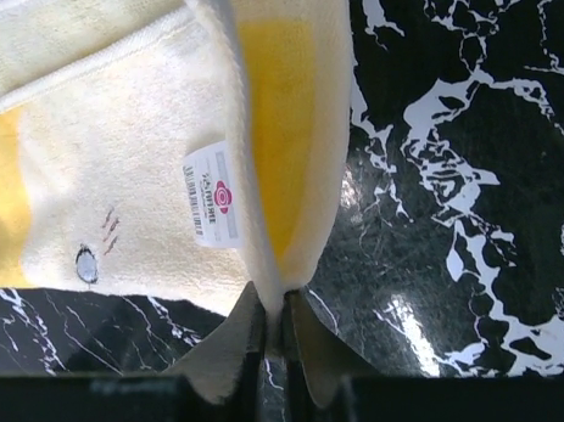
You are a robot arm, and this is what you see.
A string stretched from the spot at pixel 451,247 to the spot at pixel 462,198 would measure 23 millimeters.
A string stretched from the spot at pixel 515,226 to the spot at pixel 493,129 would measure 40 millimeters.
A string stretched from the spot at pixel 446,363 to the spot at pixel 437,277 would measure 54 millimeters.
